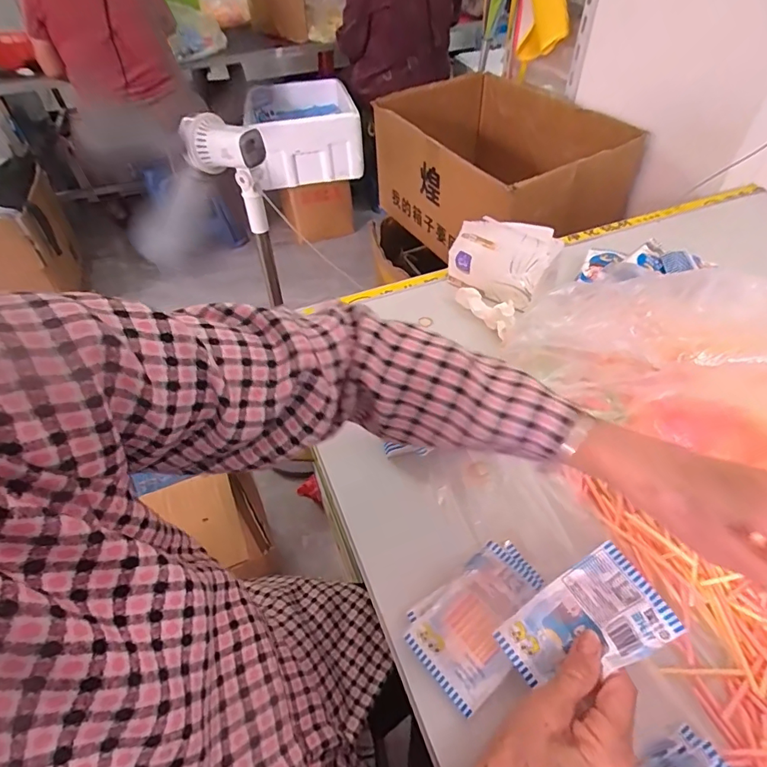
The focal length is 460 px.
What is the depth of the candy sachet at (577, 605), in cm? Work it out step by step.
Edge pixels: (524, 680), (653, 587)
Physical span ≈ 10.4 cm
Apparent span = √((653 - 524)² + (680 - 587)²) = 159 px
Distance = focal length × physical span / apparent span = 460 × 10.4 / 159 = 30.1 cm
